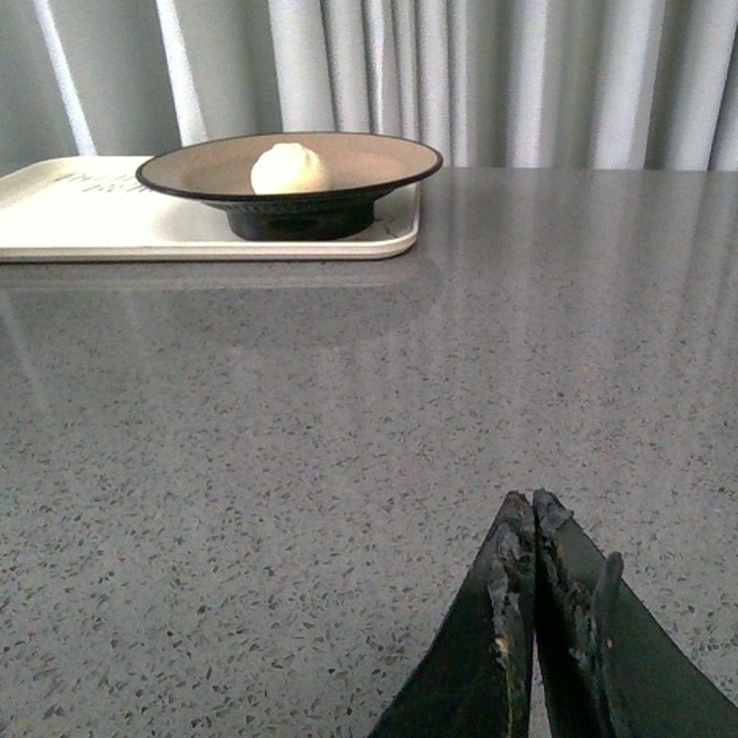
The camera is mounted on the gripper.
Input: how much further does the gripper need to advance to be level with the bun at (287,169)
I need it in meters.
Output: 0.383
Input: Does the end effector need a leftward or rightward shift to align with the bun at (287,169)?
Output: left
